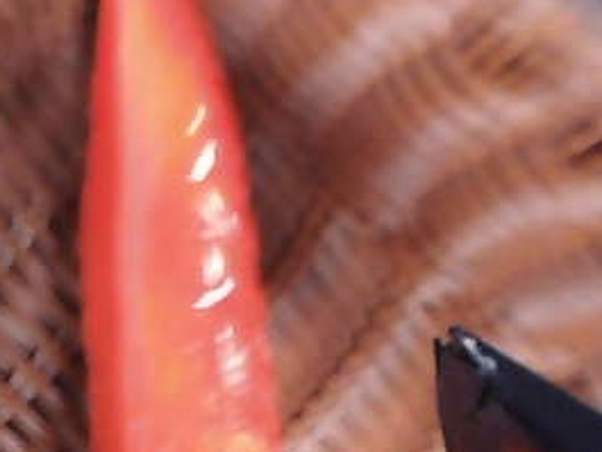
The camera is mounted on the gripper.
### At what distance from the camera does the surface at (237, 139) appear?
The depth is 18.6 centimeters.

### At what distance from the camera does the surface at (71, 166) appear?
The depth is 19.7 centimeters.

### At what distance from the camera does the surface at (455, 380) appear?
The depth is 10.7 centimeters.

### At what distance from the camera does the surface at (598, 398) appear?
The depth is 21.3 centimeters.

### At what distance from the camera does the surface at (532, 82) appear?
The depth is 16.4 centimeters.

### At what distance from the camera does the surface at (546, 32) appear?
The depth is 15.9 centimeters.

